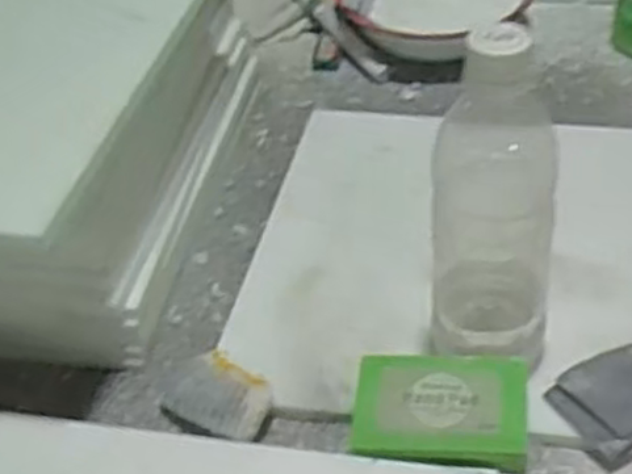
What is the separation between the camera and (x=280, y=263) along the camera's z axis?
65.7 cm

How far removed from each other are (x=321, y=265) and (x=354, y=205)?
0.077m

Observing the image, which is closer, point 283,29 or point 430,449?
point 430,449

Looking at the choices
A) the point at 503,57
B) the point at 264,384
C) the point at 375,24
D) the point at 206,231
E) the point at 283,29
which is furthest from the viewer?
the point at 283,29

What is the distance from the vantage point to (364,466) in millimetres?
495

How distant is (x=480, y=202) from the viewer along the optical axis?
1.586ft

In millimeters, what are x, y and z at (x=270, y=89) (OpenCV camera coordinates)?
(-37, -121, 823)

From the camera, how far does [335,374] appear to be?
0.566 m

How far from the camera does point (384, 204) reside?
73.1cm

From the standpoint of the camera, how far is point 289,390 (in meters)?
0.559

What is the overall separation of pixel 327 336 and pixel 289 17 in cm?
41.2

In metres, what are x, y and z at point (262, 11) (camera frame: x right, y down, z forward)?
(-0.048, -0.205, 0.912)

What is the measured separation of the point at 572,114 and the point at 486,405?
0.334 m

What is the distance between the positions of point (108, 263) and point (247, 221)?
0.159 metres

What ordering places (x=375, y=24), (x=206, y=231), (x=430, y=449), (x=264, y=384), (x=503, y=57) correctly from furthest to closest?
1. (x=375, y=24)
2. (x=206, y=231)
3. (x=264, y=384)
4. (x=430, y=449)
5. (x=503, y=57)

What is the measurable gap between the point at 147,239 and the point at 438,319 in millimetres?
179

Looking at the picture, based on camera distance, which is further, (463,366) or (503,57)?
(463,366)

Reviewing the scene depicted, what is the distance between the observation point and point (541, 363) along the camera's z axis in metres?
0.556

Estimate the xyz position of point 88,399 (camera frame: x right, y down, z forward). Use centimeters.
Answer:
(-13.5, 9.8, 59.0)

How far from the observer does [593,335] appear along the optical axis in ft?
1.871

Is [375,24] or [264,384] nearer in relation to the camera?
[264,384]

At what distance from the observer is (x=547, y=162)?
0.482m

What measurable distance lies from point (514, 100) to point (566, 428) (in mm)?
188
